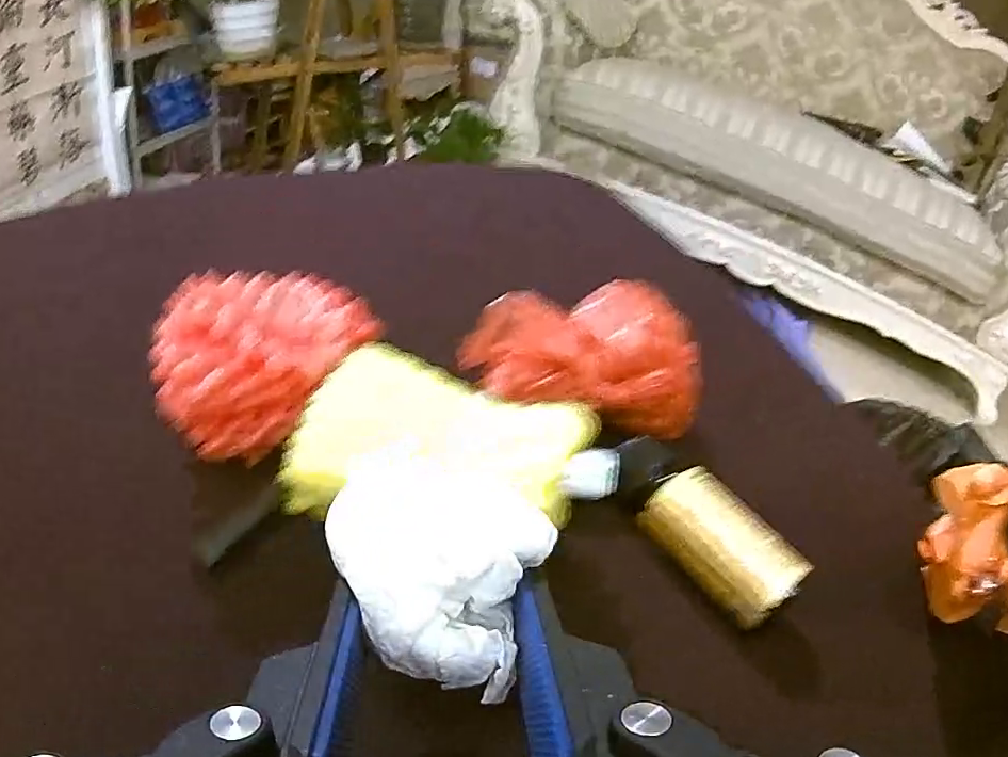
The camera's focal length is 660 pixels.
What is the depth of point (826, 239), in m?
1.339
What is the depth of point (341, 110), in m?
1.339
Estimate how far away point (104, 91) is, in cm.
96.0
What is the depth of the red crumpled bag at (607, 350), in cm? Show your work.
Actual size ≈ 7.6 cm
Edge pixels: (480, 315), (701, 376)
Apparent size = √((701 - 480)² + (376 - 315)²) = 229 px
Distance = focal length × actual size / apparent size = 660 × 7.6 / 229 = 21.9 cm
